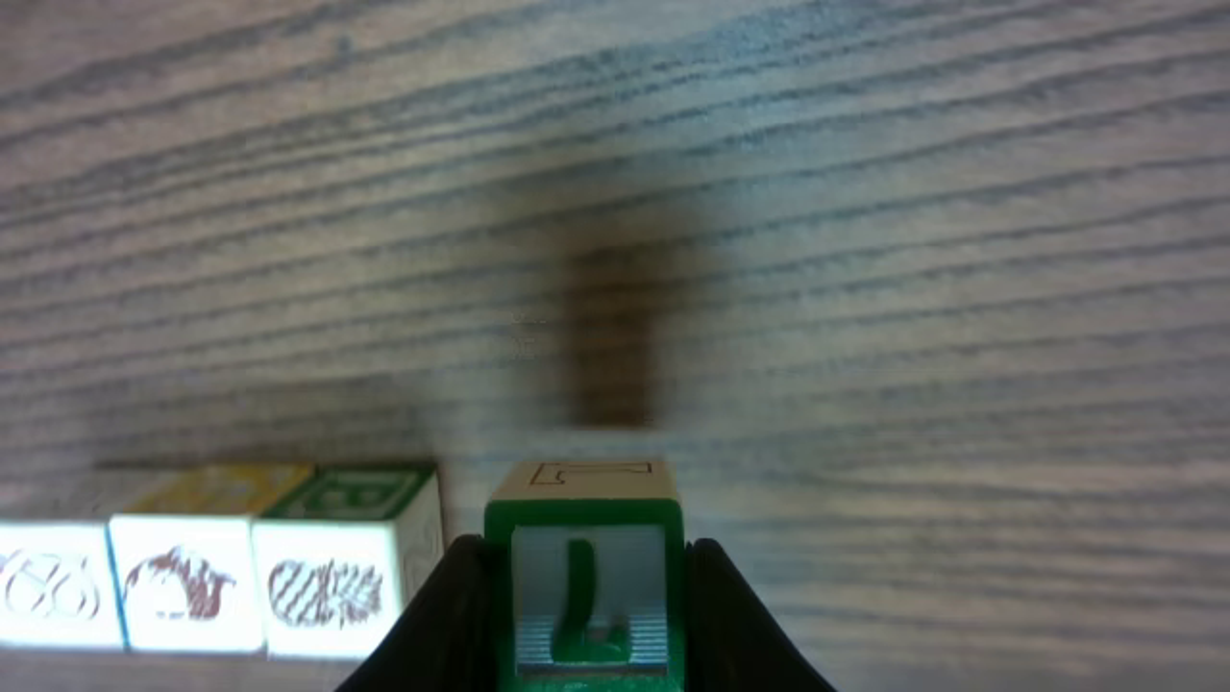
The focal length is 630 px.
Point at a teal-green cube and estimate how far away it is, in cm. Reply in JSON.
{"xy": [583, 516], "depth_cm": 8.5}
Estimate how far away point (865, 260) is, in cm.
13.8
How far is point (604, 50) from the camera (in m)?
0.133
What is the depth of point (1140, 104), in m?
0.129
